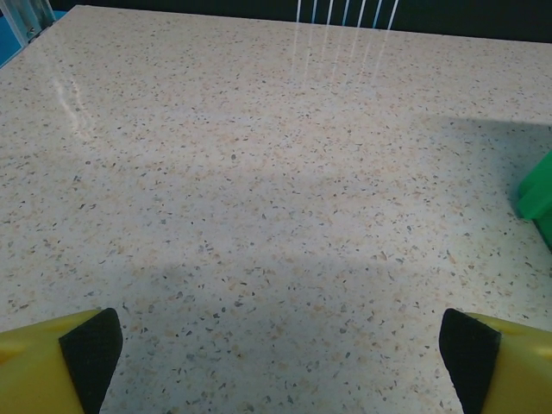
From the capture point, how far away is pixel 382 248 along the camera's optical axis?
0.645 ft

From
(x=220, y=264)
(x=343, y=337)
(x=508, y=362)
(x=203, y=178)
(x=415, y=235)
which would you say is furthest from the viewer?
(x=203, y=178)

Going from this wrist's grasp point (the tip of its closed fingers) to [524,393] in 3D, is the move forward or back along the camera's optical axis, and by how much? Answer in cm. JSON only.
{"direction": "back", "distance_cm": 3.0}

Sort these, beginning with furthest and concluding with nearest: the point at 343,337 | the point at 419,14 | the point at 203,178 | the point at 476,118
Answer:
the point at 419,14
the point at 476,118
the point at 203,178
the point at 343,337

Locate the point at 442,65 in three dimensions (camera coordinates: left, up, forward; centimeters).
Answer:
(-17.6, 14.9, 35.0)

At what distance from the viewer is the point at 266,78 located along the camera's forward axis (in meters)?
0.314

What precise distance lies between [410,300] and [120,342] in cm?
14.2

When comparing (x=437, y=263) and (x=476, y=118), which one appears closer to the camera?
(x=437, y=263)

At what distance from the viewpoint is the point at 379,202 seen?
220 mm

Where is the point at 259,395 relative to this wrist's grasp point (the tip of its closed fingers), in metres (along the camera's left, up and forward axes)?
(0.009, -0.047, 0.051)

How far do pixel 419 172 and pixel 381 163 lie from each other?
27 millimetres

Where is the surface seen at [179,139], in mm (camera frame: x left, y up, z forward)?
(72, 50, 251)

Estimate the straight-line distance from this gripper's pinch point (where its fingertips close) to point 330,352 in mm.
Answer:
76

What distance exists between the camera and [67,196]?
21.0cm

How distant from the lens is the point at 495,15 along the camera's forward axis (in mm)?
389

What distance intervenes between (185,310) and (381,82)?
0.272m

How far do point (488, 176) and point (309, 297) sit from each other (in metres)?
0.168

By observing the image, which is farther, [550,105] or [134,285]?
[550,105]

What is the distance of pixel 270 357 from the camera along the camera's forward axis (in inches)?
6.07

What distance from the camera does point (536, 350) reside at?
68mm

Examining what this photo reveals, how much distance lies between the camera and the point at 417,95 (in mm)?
308

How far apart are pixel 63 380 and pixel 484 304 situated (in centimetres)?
19.0

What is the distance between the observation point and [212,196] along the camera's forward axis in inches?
8.51

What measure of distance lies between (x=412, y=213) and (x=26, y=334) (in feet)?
0.666

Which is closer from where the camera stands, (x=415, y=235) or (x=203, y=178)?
(x=415, y=235)

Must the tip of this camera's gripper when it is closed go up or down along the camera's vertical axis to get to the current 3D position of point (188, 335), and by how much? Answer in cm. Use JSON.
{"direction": "down", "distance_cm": 2.7}

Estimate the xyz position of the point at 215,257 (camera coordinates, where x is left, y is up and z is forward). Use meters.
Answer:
(0.034, -0.028, 0.187)
